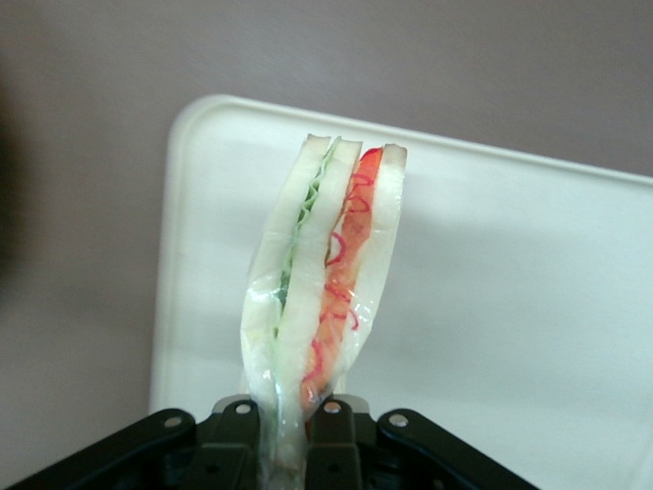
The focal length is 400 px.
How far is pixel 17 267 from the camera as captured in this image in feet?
0.896

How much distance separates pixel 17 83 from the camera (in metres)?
0.243

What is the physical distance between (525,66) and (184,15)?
20.4cm

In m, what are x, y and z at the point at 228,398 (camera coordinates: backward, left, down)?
(-0.124, 0.032, 0.046)

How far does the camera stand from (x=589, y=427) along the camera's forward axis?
294 millimetres

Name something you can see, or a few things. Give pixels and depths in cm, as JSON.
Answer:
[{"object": "sandwich", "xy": [321, 296], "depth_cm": 12.8}, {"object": "tray", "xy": [509, 296], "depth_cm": 26.9}]

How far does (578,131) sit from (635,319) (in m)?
0.137

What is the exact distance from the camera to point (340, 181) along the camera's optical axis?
5.63 inches

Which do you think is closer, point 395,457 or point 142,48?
point 395,457

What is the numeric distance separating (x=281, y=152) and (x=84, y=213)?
0.456ft

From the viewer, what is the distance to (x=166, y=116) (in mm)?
246

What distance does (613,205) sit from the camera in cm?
25.2

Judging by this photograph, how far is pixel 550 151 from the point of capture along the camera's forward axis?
0.245 m

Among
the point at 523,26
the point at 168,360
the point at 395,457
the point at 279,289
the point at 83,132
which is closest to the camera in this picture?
the point at 395,457

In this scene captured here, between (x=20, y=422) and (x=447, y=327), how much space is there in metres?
0.333

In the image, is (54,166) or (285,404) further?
(54,166)

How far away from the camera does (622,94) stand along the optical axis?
0.774 ft

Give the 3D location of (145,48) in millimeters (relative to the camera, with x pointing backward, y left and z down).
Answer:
(-236, 111, -121)
